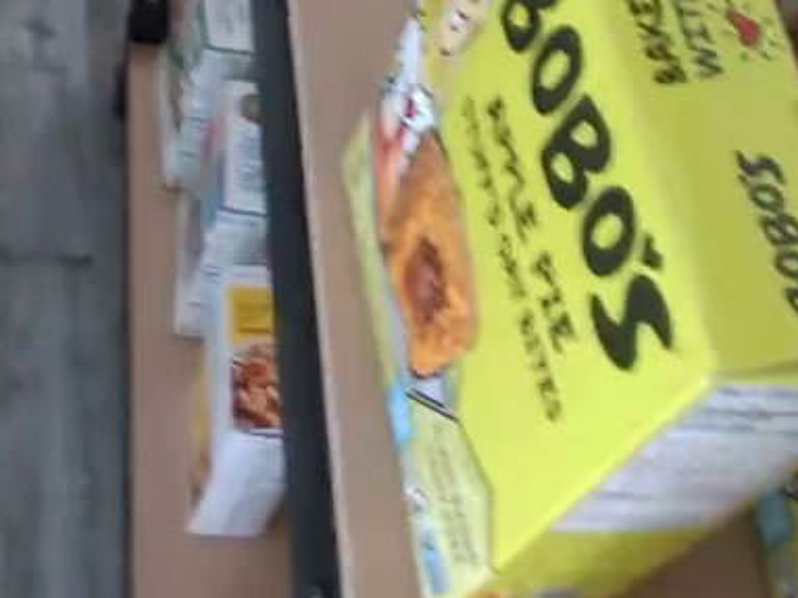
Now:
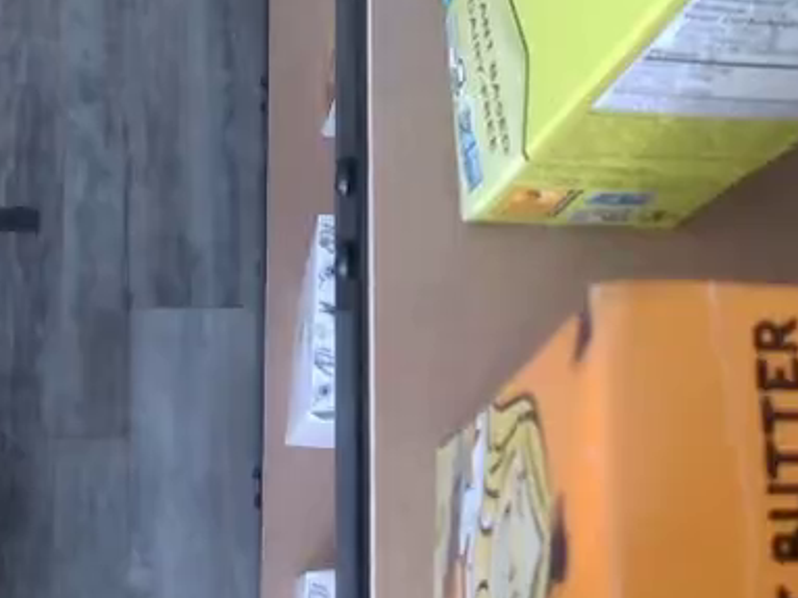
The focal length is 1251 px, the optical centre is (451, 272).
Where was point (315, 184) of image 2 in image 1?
[186, 580]
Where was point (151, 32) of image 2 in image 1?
[11, 446]
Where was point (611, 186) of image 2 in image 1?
[554, 585]
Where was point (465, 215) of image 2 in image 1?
out of view
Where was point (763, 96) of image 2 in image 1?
[672, 515]
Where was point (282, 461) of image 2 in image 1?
out of view
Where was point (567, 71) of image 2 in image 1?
[531, 506]
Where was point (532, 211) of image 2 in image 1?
out of view
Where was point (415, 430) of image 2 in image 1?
out of view
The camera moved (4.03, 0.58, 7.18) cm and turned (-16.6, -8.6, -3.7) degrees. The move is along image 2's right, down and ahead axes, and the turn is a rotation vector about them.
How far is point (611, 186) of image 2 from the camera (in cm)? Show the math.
Same point in image 1: (554, 585)
Lens distortion: small
Without the rotation = (554, 585) rotated by (16.6, 8.6, 3.7) degrees = (733, 231)
Shift in x = 733 - 611 = 122 px
Pixels from centre = 733 - 451 = 282 px
Depth = (focal length * move right - pixels from centre * move ahead) / shift = (1251 * 4.03 - 282 * 7.18) / 122 = (5041.53 - 2024.76) / 122 = 3016.77 / 122 = 24.7 cm
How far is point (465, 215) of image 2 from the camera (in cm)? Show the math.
Same point in image 1: out of view, so can't triangulate
Estimated depth ≈ 26.9 cm
